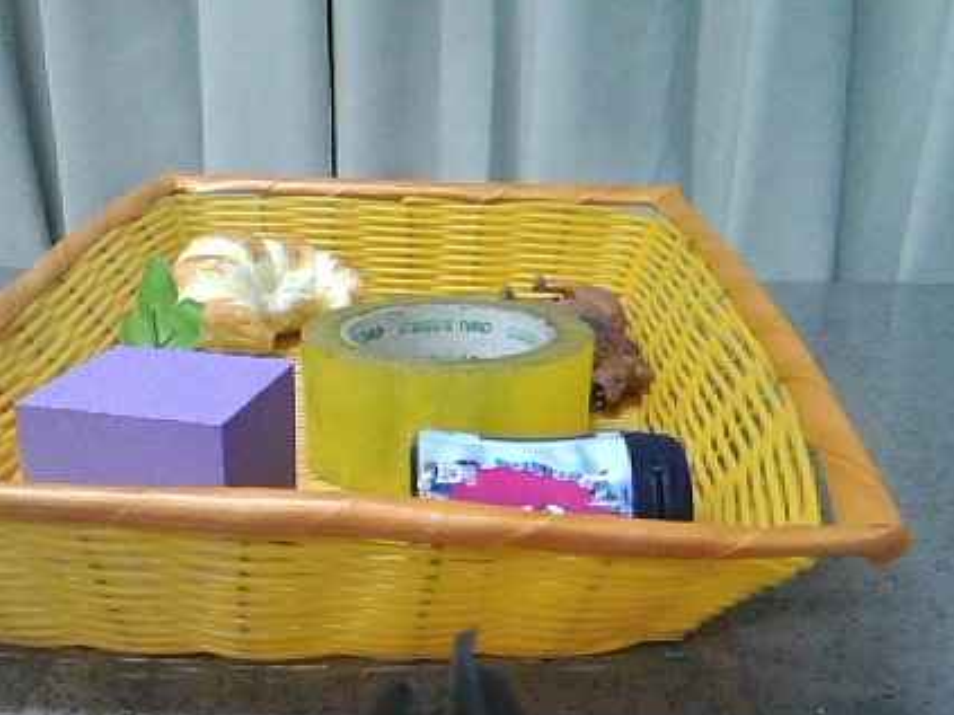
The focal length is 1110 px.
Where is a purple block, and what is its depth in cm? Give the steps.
Location: (156, 418)
Edges: (16, 416), (294, 416)
Span in pixels = 294 − 16 = 278 px
Real span ≈ 8.0 cm
Distance = focal length × real span ÷ span in pixels = 1110 × 8.0 ÷ 278 = 31.9 cm
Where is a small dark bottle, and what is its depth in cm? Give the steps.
Location: (555, 474)
Edges: (412, 463), (692, 477)
Span in pixels = √((692 − 412)² + (477 − 463)²) = 280 px
Real span ≈ 7.8 cm
Distance = focal length × real span ÷ span in pixels = 1110 × 7.8 ÷ 280 = 30.9 cm
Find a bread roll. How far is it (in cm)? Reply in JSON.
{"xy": [262, 280], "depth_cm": 53.1}
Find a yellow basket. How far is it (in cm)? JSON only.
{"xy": [321, 560], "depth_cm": 26.2}
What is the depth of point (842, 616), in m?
0.335
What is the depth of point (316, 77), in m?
0.716
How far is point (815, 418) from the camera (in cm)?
31.5
